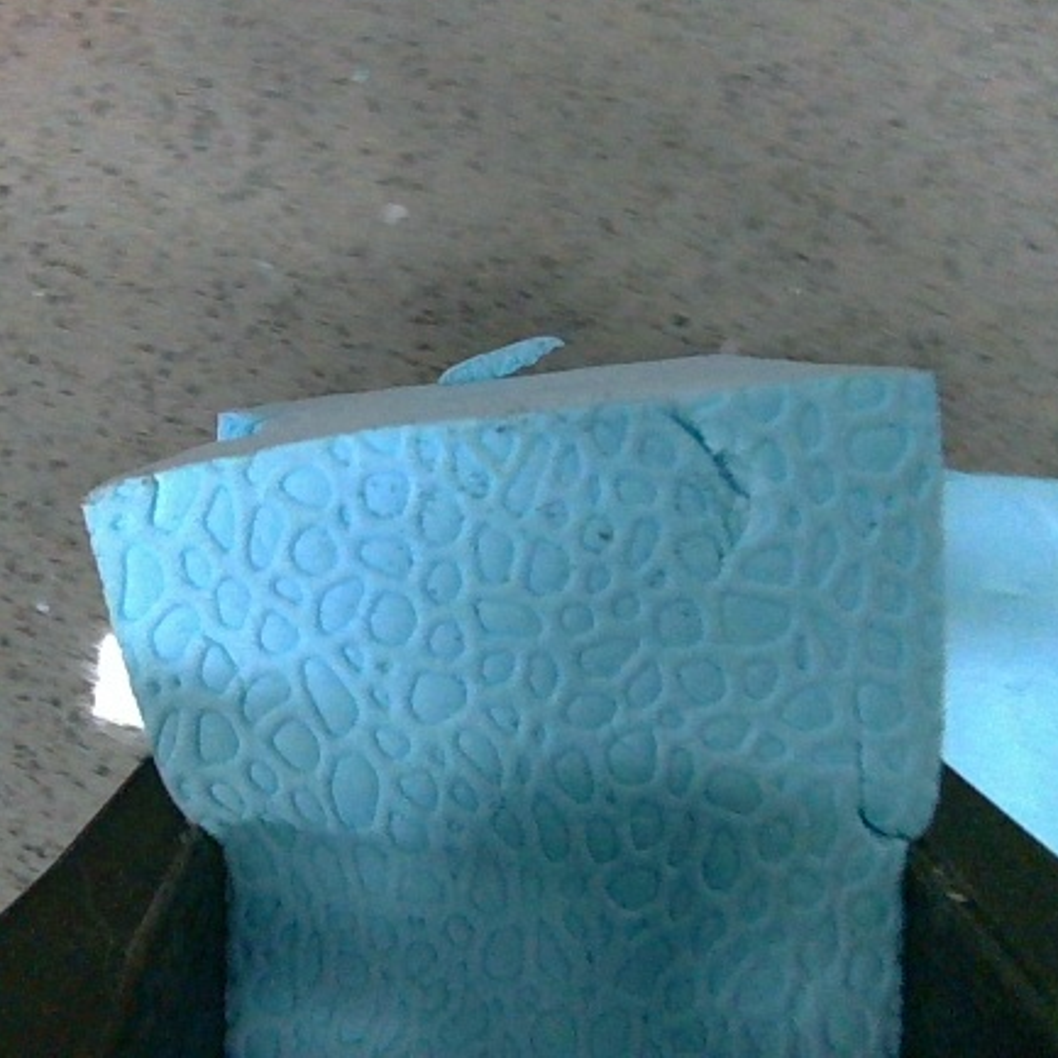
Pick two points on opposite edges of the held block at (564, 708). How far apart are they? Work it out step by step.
True size ≈ 5.8 cm
Edge pixels: (140, 708), (941, 708)
Apparent size = 941 - 140 = 801 px
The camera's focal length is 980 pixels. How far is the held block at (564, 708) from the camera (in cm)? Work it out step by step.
Distance = focal length * true size / apparent size = 980 * 5.8 / 801 = 7.1 cm
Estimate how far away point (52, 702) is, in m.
0.20
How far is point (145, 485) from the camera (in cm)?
7.0
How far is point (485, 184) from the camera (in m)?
0.20
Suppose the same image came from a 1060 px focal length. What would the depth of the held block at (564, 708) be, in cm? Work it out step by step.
Distance = focal length * true size / apparent size = 1060 * 5.8 / 801 = 7.7 cm
